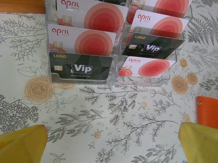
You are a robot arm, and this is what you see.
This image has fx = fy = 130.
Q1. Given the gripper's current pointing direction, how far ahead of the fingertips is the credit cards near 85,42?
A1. Close to 4.5in.

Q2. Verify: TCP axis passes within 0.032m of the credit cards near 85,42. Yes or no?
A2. no

